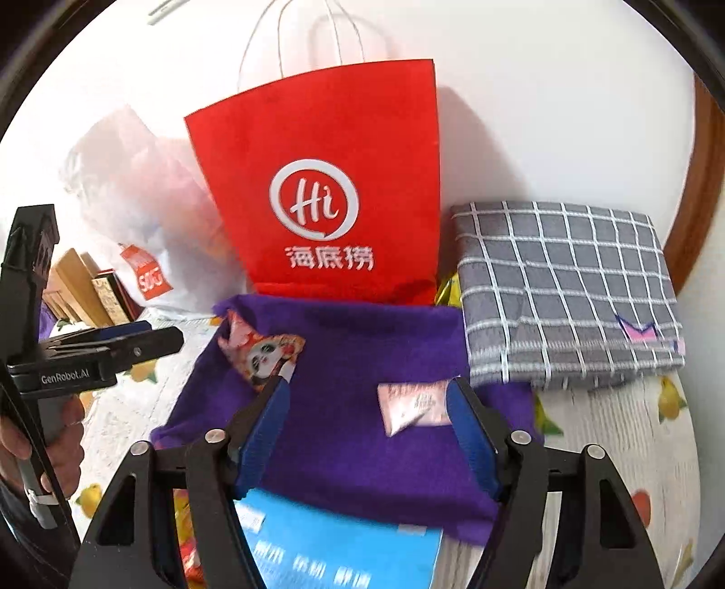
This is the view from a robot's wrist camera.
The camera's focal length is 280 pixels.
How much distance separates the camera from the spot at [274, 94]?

16.3 cm

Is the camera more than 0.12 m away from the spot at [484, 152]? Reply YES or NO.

YES

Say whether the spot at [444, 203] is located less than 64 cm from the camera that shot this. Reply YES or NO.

YES

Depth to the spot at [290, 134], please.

18.9 cm

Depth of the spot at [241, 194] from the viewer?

23.6 cm

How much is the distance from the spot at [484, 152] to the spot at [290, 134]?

22.8 cm

